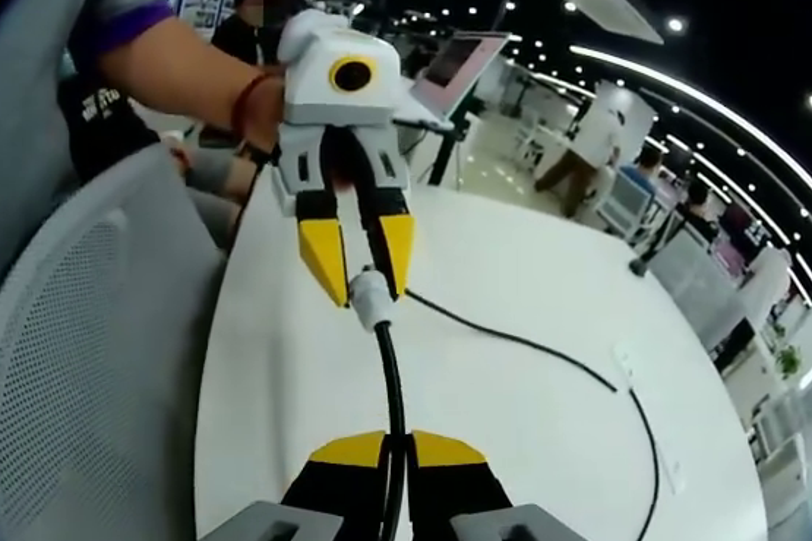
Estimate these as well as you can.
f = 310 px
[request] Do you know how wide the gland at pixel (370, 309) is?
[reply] Just about 2.0 cm.
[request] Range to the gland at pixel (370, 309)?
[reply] 14.9 cm.
